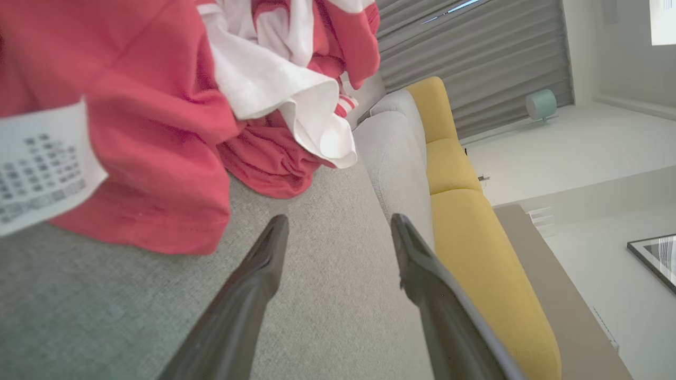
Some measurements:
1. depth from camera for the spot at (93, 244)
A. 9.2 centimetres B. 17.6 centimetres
A.
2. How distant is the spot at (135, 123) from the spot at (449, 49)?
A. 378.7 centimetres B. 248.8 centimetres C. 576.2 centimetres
A.
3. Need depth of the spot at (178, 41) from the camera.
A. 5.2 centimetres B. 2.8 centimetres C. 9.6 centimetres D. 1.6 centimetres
C.
